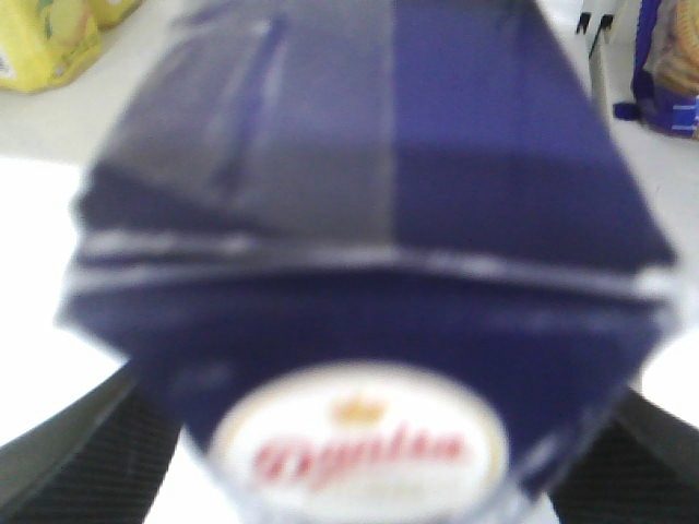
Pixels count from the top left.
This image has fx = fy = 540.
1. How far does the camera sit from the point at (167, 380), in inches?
4.3
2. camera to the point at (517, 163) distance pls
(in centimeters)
11.8
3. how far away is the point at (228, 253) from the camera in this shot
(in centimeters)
10.6
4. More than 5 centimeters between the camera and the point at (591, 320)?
Yes
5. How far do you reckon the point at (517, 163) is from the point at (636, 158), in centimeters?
14.5
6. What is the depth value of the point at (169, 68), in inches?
11.7
